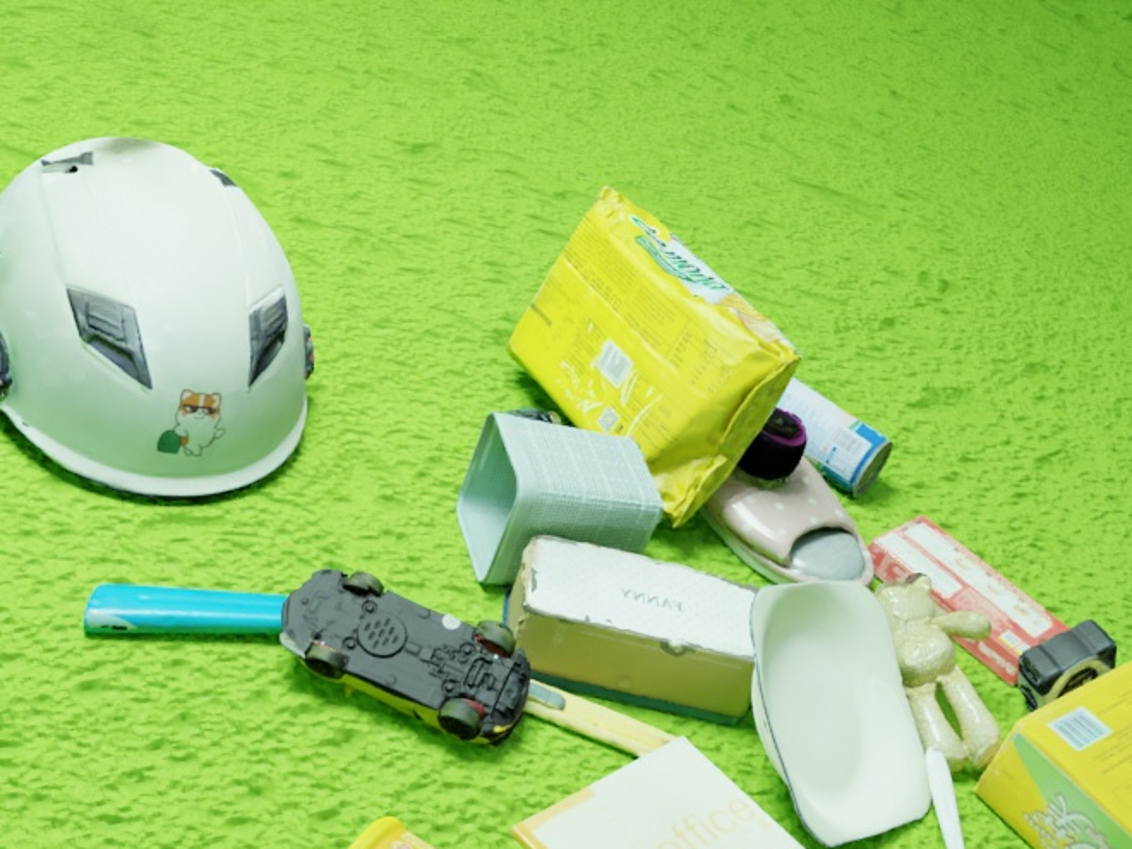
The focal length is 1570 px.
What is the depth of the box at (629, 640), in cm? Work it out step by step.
Opposite edges: (505, 604), (754, 659)
True span ≈ 16.5 cm
Span in pixels = √((754 - 505)² + (659 - 604)²) = 255 px
Depth = focal length × true span / span in pixels = 1570 × 16.5 / 255 = 101.6 cm
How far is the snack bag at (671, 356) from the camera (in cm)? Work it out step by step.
Opposite edges: (551, 266), (746, 446)
True span ≈ 19.6 cm
Span in pixels = √((746 - 551)² + (446 - 266)²) = 265 px
Depth = focal length × true span / span in pixels = 1570 × 19.6 / 265 = 116.1 cm
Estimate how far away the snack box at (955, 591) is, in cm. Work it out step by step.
Opposite edges: (885, 532), (1030, 647)
True span ≈ 14.0 cm
Span in pixels = √((1030 - 885)² + (647 - 532)²) = 185 px
Depth = focal length × true span / span in pixels = 1570 × 14.0 / 185 = 118.8 cm
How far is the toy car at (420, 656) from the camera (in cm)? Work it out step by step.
Opposite edges: (283, 605), (526, 700)
True span ≈ 15.5 cm
Span in pixels = √((526 - 283)² + (700 - 605)²) = 261 px
Depth = focal length × true span / span in pixels = 1570 × 15.5 / 261 = 93.2 cm
